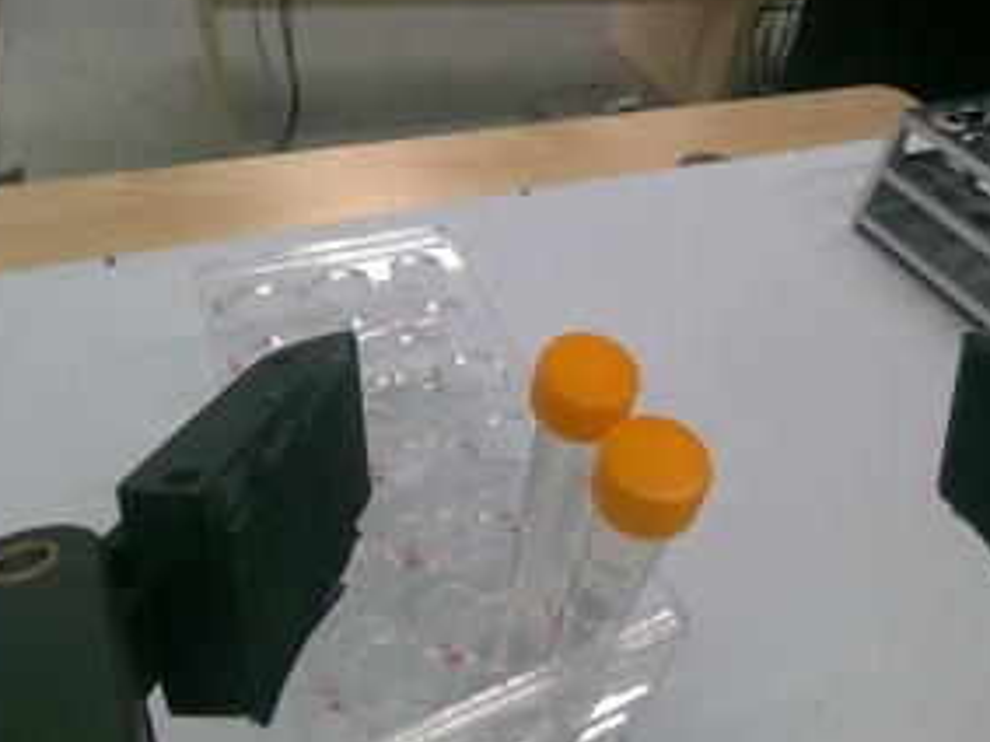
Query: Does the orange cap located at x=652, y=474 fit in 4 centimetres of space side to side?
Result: yes
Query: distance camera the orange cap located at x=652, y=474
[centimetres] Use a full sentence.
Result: The camera's distance to the orange cap located at x=652, y=474 comes out to 13.4 centimetres.
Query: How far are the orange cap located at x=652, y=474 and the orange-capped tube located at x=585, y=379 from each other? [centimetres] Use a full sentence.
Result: The real-world distance between the orange cap located at x=652, y=474 and the orange-capped tube located at x=585, y=379 is approximately 2.5 centimetres.
